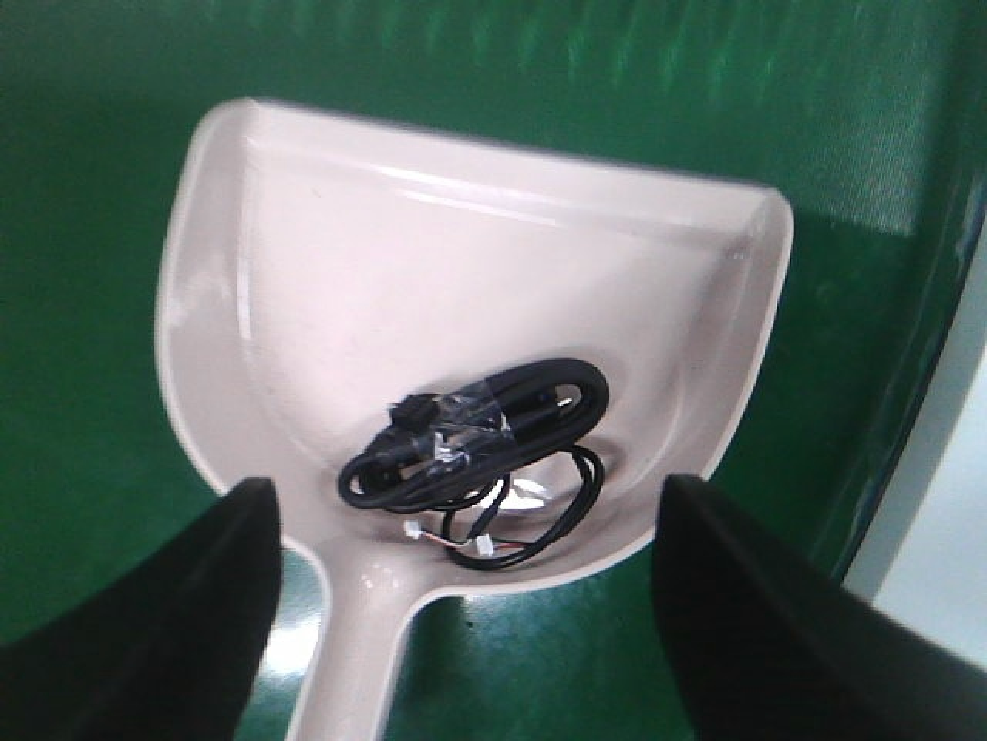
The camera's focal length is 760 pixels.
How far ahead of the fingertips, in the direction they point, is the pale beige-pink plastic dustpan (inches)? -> 8.7
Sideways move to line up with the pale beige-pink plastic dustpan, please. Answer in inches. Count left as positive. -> 1.9
